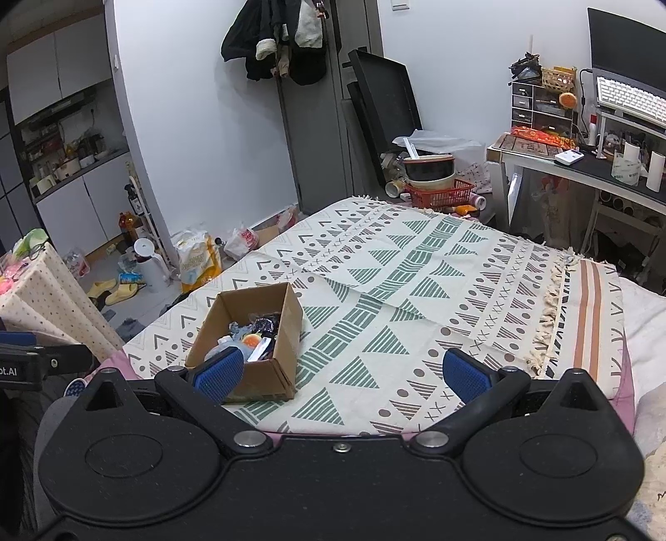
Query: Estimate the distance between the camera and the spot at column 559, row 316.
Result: 47.8 cm
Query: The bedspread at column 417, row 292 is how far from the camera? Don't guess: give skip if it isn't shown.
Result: 59.2 cm
